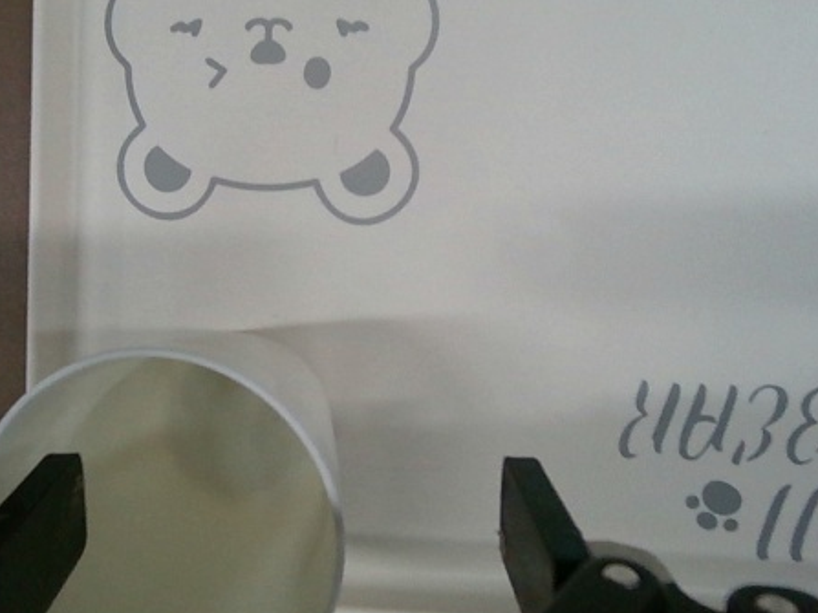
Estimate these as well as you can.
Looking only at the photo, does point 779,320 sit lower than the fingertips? no
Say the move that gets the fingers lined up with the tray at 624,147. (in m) 0.096 right, 0.082 up
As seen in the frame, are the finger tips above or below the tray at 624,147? below
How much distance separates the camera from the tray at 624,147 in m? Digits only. 0.210
